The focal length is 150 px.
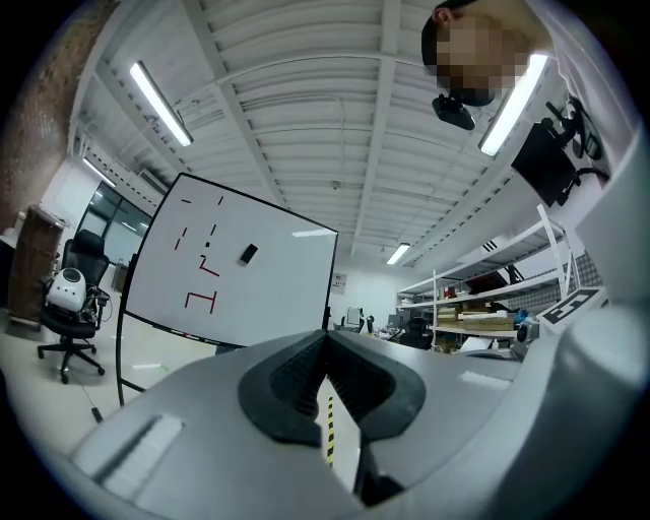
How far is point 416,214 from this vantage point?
259.0 centimetres

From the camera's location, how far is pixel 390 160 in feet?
5.627

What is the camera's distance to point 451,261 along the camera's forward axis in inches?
124.41

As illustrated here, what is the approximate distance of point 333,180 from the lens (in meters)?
2.267

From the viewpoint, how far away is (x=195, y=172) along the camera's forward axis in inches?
90.01

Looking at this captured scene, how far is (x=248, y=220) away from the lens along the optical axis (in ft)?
2.922

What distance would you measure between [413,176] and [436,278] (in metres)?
1.777

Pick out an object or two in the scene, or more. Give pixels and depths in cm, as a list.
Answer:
- whiteboard [245,285]: 80.8 cm

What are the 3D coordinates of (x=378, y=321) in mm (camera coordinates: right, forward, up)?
(1564, 4096, -1856)

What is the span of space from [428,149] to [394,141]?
0.428 m

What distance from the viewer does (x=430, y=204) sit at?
7.400 ft

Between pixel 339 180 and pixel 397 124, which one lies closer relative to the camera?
pixel 397 124

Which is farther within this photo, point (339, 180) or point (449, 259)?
point (449, 259)

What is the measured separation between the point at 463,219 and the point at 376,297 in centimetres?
299.2

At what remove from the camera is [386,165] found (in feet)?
5.881

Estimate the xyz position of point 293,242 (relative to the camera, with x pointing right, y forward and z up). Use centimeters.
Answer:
(-20.8, 100.9, 10.1)

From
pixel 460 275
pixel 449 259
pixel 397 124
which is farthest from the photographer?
pixel 449 259

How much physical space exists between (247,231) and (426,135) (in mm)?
2041
